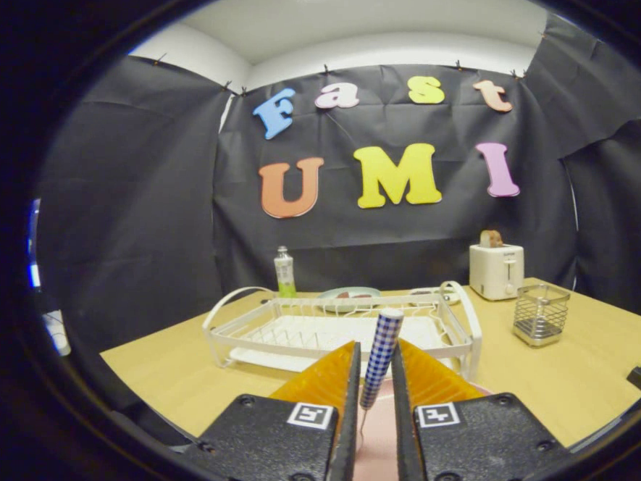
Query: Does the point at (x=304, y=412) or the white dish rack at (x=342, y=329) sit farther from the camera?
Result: white dish rack at (x=342, y=329)
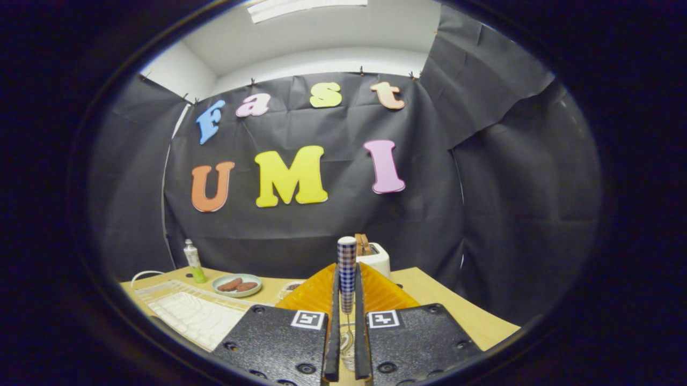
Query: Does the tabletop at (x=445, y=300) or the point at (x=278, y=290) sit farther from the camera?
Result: point at (x=278, y=290)
